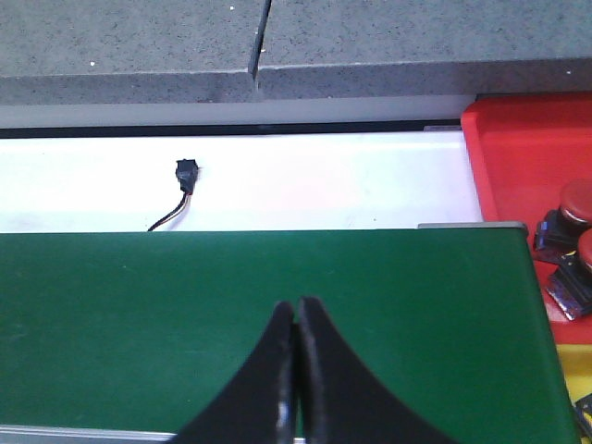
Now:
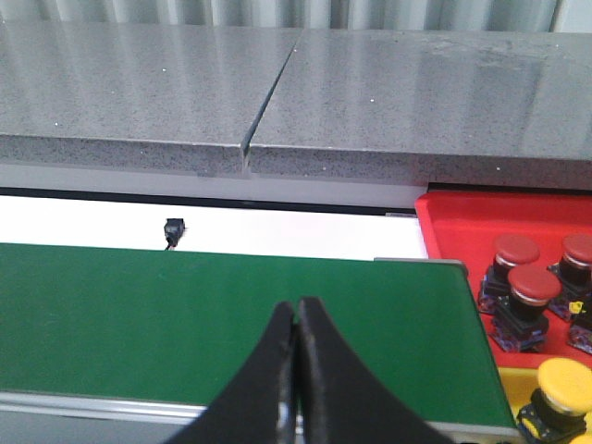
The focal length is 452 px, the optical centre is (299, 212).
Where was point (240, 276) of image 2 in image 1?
[267, 262]
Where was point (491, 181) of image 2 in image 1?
[558, 88]
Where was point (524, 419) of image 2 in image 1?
[585, 413]
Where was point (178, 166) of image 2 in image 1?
[179, 98]
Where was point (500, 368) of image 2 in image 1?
[560, 346]
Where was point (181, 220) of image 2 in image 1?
[193, 161]
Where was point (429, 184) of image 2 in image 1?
[479, 95]
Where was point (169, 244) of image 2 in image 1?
[185, 193]
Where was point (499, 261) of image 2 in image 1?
[565, 214]
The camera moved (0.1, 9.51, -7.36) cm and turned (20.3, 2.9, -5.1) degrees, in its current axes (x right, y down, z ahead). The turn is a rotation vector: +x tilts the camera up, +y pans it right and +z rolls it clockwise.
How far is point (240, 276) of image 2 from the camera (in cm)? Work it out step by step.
Match in image 1: (267, 262)
Lens distortion: small
With the camera's turn undone = (267, 262) rotated by (-20.3, -2.9, 5.1) degrees = (226, 434)
Shift in y = 434 − 276 = 158 px
Pixels from centre = 434 − 212 = 222 px
Depth = (focal length × move down − pixels from centre × move ahead) / shift = (452 × 9.51 − 222 × (-7.36)) / 158 = (4298.52 − (-1633.92)) / 158 = 5932.44 / 158 = 37.5 cm
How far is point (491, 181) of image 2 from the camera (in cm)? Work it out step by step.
Match in image 1: (558, 88)
Lens distortion: small
With the camera's turn undone = (558, 88) rotated by (-20.3, -2.9, 5.1) degrees = (525, 273)
Shift in y = 273 − 181 = 92 px
Pixels from centre = 273 − 212 = 61 px
Depth = (focal length × move down − pixels from centre × move ahead) / shift = (452 × 9.51 − 61 × (-7.36)) / 92 = (4298.52 − (-448.96)) / 92 = 4747.48 / 92 = 51.6 cm
